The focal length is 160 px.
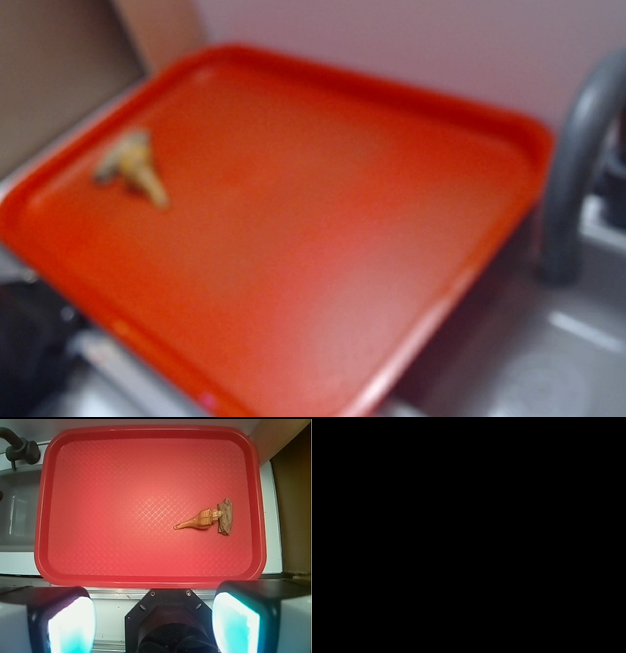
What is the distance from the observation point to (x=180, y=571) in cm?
27.2

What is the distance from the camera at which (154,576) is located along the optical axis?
0.272 m
